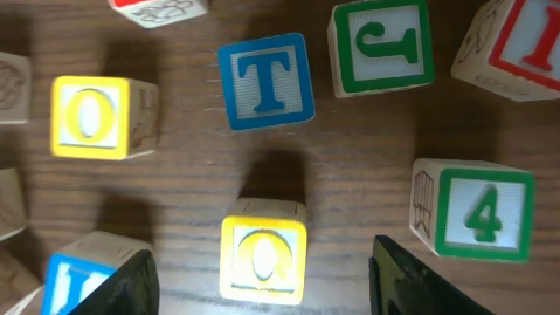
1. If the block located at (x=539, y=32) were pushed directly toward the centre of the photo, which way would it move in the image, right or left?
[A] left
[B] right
[A] left
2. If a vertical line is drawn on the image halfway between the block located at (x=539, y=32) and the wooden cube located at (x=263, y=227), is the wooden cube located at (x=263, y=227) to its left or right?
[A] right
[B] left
[B] left
